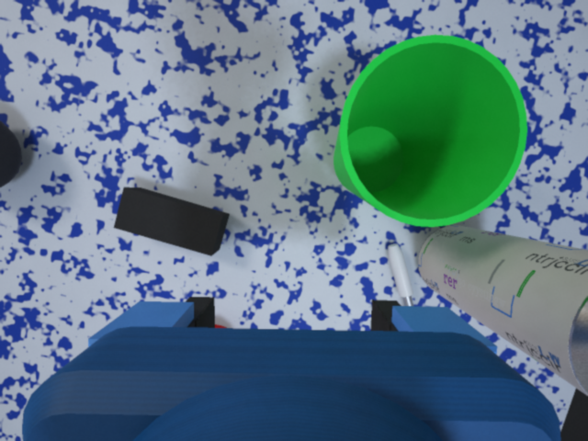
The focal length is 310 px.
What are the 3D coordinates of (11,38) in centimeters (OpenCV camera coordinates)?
(-19.9, -12.8, 21.7)

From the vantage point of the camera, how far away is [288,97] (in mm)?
222

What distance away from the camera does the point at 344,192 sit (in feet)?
0.75

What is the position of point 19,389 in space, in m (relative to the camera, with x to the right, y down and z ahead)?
(-0.213, 0.131, 0.239)

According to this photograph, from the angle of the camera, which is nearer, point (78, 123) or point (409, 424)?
point (409, 424)

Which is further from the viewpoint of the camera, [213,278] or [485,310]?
[213,278]

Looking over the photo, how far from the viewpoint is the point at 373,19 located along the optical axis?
8.57 inches

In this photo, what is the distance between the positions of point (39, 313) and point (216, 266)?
140 millimetres

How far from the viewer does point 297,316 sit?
23.6 centimetres

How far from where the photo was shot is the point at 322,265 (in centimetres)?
23.3

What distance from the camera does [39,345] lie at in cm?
23.6

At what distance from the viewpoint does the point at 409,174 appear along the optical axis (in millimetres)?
209

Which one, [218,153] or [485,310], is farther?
[218,153]

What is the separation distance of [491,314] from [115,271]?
0.801 ft

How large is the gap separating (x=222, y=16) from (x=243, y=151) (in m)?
0.10

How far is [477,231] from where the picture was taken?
7.55 inches

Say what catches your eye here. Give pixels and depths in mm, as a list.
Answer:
- plug (401, 274): 223 mm
- cup (431, 131): 182 mm
- can (516, 292): 130 mm
- block (171, 220): 205 mm

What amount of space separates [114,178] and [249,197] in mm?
100
